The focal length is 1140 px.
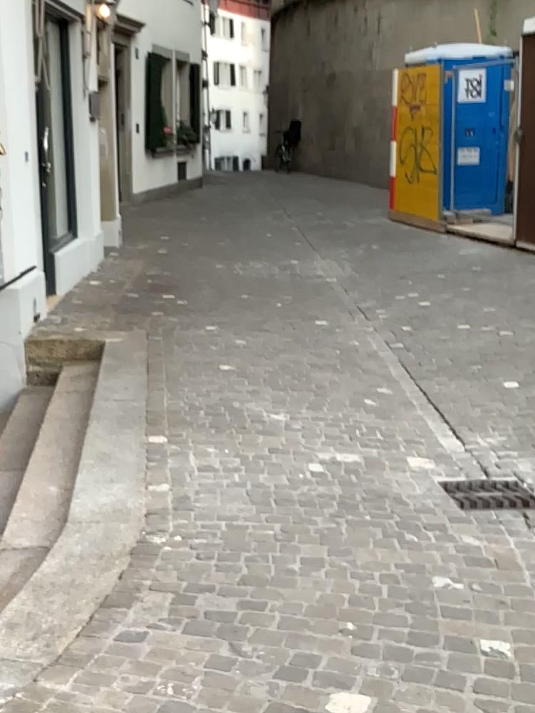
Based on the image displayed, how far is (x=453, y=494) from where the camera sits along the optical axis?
474 cm

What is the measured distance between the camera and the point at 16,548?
434cm

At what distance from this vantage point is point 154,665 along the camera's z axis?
10.5 feet

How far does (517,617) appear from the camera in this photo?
11.8 ft

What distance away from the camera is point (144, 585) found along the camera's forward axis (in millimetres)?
3744

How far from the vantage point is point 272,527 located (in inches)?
169

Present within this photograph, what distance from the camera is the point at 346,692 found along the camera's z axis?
306 cm
